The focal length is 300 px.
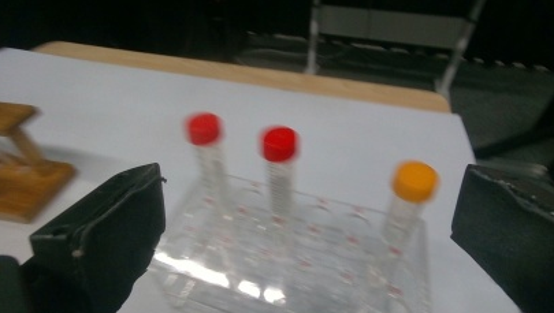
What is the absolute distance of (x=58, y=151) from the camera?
0.35 m

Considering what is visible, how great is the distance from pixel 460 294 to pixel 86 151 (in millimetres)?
398

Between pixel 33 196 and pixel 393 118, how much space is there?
0.41 meters

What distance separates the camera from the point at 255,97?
433 mm

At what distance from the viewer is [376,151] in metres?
0.34

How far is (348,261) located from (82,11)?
5.346ft

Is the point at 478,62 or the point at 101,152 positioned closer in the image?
the point at 101,152

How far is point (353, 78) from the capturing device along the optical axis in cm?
175.3

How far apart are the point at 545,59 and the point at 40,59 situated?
2.38 meters

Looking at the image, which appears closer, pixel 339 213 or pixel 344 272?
pixel 344 272

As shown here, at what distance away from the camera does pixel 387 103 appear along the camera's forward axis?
45.8cm

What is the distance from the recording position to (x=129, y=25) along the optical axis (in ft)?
4.88

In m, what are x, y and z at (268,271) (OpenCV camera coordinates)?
(-0.005, 0.068, 0.175)

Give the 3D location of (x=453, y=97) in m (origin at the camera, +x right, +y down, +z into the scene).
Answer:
(0.950, -0.317, 1.591)

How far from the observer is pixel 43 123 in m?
0.39

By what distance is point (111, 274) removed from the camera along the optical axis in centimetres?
6.2

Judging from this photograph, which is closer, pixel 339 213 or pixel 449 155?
pixel 339 213

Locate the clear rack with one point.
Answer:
(296, 261)
